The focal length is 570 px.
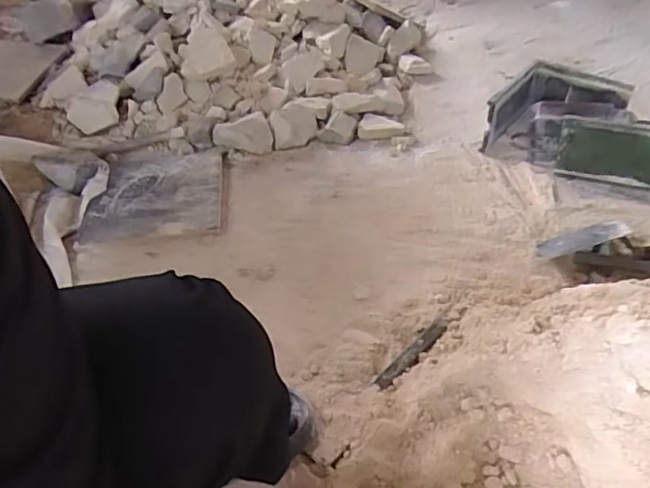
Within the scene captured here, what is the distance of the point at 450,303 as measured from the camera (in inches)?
32.97

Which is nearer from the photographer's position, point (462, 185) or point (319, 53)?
point (462, 185)

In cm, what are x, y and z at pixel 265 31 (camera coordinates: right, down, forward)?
(-13.2, -47.5, 127.9)

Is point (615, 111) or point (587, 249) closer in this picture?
point (587, 249)

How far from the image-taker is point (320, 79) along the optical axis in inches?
48.77

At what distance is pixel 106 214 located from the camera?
1.012m

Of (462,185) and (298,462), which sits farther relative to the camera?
(462,185)

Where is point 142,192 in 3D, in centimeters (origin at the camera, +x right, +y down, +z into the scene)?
(-33.4, -9.4, 104.8)

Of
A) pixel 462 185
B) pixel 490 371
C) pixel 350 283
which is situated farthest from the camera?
pixel 462 185

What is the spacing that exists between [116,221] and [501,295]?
0.654 meters

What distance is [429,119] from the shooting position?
4.064 ft

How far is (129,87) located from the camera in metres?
1.203

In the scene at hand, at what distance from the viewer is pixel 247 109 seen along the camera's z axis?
1.187m

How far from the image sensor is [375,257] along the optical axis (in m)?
0.946

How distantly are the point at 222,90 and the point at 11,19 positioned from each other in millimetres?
782

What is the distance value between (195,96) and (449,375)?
2.652 ft

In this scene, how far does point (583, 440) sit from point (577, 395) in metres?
0.050

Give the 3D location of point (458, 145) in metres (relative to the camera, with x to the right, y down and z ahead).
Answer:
(0.279, -0.206, 1.192)

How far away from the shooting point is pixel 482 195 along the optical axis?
3.408 feet

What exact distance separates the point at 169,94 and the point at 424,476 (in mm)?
908

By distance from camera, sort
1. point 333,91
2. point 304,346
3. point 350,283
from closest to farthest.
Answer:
point 304,346
point 350,283
point 333,91

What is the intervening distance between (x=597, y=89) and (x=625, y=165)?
0.185m

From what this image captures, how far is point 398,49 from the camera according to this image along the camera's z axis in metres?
1.379
